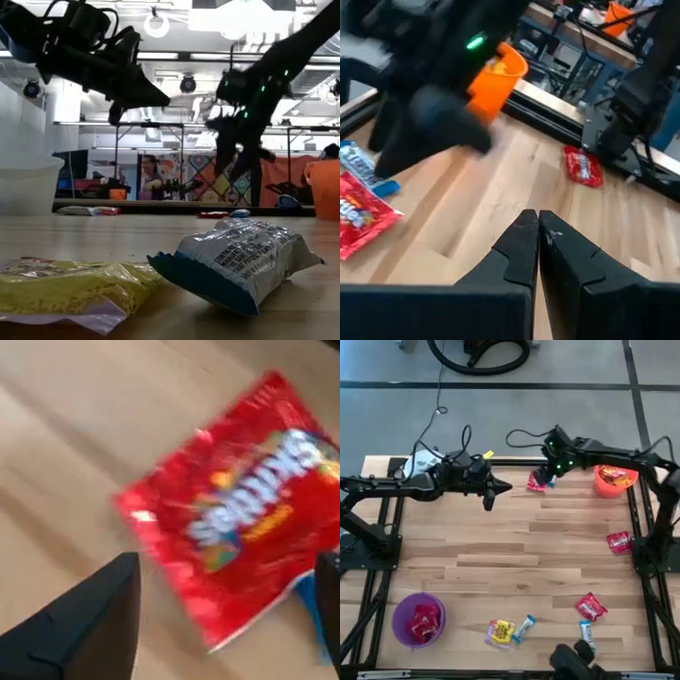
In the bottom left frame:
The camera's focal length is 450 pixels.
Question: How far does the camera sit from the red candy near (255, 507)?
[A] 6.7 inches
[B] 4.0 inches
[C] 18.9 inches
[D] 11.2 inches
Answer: [A]

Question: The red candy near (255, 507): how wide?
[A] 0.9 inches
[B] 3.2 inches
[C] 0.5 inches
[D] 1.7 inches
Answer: [B]

